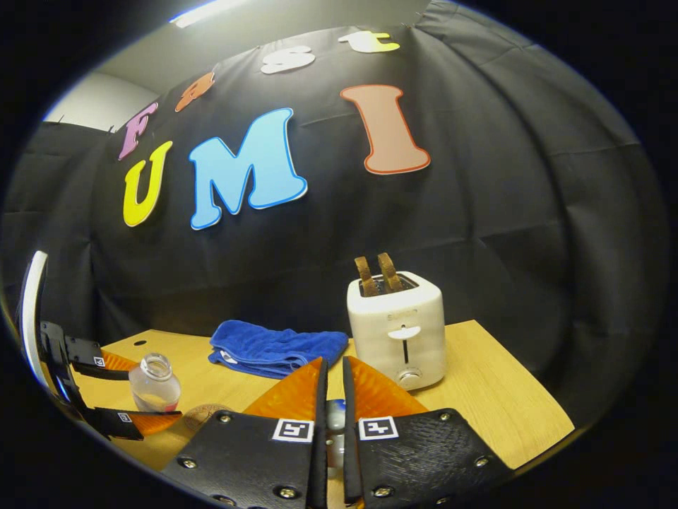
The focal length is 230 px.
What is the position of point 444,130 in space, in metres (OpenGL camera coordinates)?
(0.269, 0.356, -0.442)

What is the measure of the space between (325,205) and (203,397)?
0.499m

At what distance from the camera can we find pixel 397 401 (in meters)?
0.073

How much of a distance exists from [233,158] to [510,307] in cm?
79.5

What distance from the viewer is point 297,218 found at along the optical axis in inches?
19.15

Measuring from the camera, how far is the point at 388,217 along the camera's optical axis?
0.475 meters

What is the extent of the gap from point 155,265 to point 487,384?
873 mm

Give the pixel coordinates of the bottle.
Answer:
[155,385]

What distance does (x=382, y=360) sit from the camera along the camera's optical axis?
0.241 metres

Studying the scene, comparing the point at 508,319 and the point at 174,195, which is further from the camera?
the point at 174,195

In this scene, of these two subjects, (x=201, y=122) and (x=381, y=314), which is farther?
(x=201, y=122)

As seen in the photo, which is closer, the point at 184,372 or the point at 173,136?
the point at 184,372

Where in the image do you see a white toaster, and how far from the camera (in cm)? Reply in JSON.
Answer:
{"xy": [398, 332], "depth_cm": 23.2}

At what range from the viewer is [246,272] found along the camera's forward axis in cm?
51.3

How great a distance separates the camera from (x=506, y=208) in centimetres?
39.3

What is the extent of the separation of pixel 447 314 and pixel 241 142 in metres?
0.715

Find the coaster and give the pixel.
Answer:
(207, 413)

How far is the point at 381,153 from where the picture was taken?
0.467 metres

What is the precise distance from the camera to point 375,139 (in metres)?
0.466

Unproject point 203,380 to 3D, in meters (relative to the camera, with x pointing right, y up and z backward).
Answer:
(-0.265, -0.280, -0.317)

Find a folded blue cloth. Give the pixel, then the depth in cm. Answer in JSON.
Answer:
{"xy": [275, 350], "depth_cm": 40.9}
